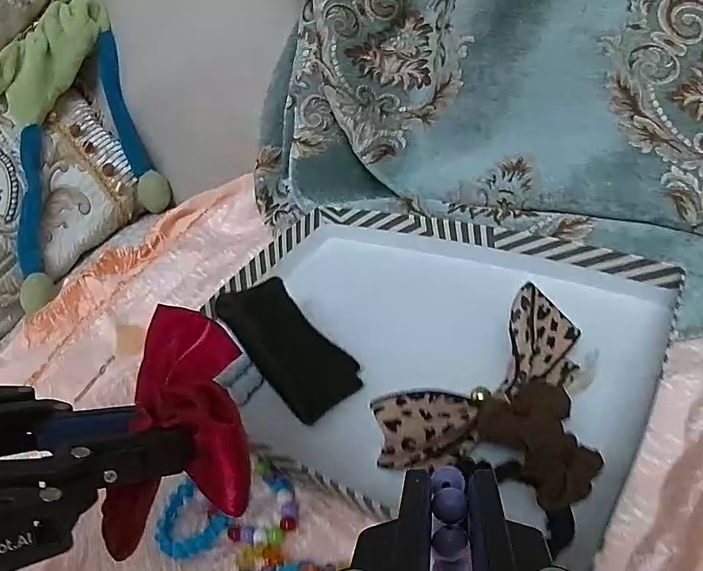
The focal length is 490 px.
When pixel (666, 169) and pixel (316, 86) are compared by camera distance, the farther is pixel (316, 86).
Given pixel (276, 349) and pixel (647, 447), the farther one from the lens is pixel (276, 349).
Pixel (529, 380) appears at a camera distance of two hundred fifty-five millimetres.
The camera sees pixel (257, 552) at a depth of two hundred thirty millimetres.
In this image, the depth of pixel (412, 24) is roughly four hundred forty millimetres.
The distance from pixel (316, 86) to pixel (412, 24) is one hundred fourteen millimetres.
